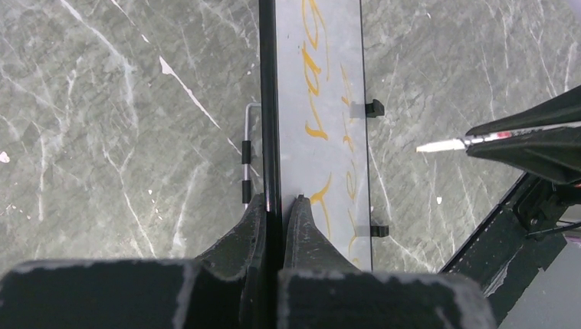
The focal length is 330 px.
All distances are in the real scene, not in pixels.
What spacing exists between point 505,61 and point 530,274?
32.7cm

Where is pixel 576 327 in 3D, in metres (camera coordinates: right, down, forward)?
(0.450, 0.257, 0.505)

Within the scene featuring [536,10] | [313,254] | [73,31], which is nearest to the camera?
[313,254]

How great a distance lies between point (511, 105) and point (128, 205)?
55.0 cm

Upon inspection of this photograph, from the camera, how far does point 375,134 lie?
43.2 cm

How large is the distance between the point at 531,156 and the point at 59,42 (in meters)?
0.446

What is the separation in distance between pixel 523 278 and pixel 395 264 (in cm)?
21.7

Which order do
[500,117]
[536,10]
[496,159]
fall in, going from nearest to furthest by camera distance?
[496,159] → [500,117] → [536,10]

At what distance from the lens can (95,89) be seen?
1.131 feet

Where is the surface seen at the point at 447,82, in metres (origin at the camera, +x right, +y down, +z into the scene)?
(0.226, -0.118, 0.469)

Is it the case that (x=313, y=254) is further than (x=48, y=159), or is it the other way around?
(x=48, y=159)

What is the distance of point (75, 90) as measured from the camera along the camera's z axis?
0.340 metres

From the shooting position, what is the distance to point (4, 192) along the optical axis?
31.8 cm

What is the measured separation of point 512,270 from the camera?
474mm

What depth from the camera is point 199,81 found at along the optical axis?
1.228 feet

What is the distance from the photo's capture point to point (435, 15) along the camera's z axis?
18.55 inches

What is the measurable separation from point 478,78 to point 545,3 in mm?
205

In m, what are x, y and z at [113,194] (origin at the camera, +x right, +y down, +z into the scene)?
(-0.183, 0.031, 0.343)

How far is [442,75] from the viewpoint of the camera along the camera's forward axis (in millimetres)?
467

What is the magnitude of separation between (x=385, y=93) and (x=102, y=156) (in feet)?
1.135

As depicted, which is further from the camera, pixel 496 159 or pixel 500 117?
pixel 500 117

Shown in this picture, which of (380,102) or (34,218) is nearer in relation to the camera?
(34,218)

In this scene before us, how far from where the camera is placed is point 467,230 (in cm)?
46.2
